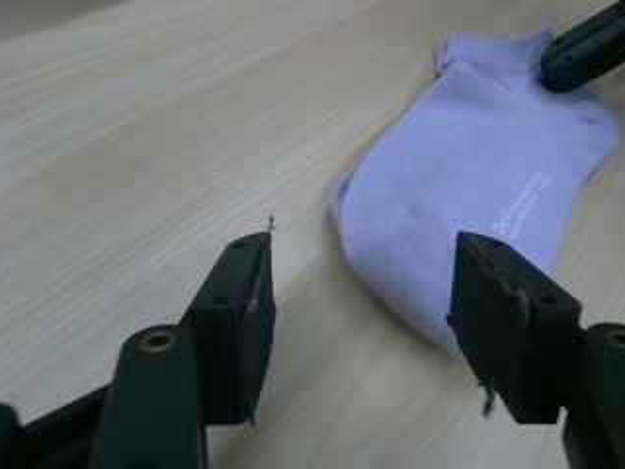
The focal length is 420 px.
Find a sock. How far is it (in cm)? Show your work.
Pixel: (481, 163)
Endpoints: (400, 119), (561, 236)
Apparent size = sqrt((561 - 400)**2 + (236 - 119)**2) = 199 px
Actual size ~ 8.0 cm
Distance from the camera = focal length * actual size / apparent size = 420 * 8.0 / 199 = 16.9 cm
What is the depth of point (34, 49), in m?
0.154
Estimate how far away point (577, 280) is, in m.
0.171
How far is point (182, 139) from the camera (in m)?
0.152
